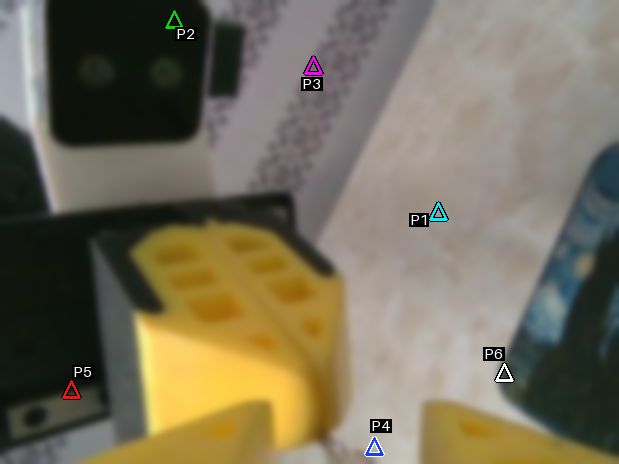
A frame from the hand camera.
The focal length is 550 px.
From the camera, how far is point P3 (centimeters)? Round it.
74 centimetres or so.

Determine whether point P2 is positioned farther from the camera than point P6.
no

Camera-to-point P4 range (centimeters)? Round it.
Roughly 43 centimetres from the viewpoint.

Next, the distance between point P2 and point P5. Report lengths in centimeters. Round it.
The distance is about 11 centimetres.

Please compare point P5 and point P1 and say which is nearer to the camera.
Point P5.

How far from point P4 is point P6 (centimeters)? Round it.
Estimated: 22 centimetres.

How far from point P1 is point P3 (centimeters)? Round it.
I'd say 34 centimetres.

